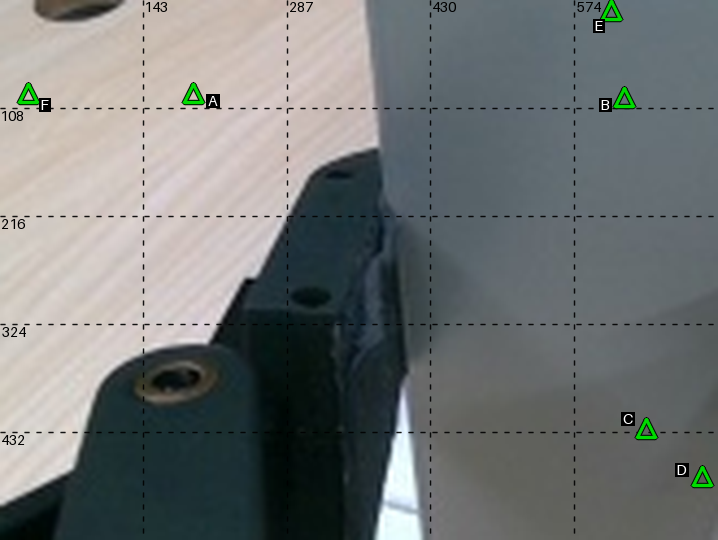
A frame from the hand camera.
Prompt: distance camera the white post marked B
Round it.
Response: 7 cm

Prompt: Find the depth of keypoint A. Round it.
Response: 45 cm

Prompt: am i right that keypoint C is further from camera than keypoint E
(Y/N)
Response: Y

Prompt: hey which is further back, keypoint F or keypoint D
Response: keypoint F

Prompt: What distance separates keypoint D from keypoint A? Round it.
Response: 38 cm

